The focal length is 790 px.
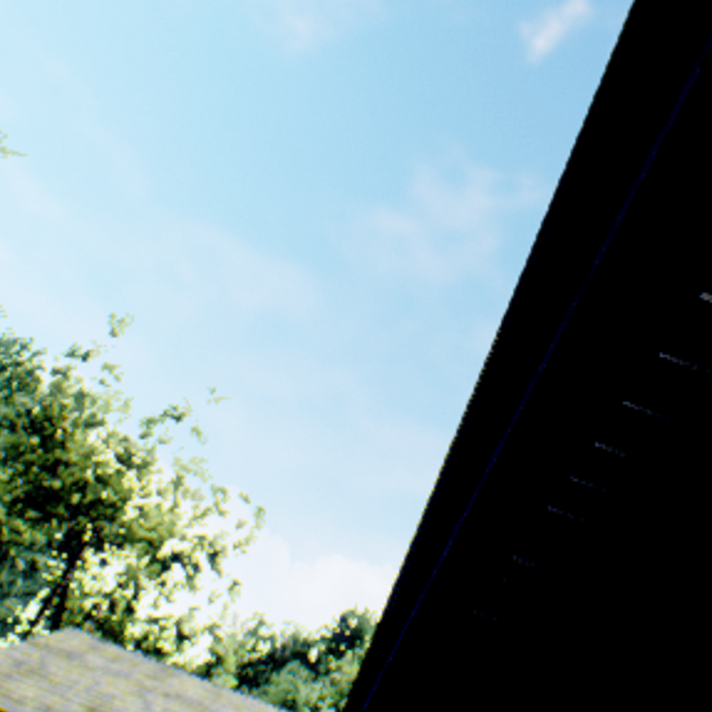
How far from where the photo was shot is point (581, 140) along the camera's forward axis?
128 cm

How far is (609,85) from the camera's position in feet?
3.82

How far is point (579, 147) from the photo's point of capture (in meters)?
1.30

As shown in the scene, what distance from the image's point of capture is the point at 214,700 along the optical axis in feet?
67.1
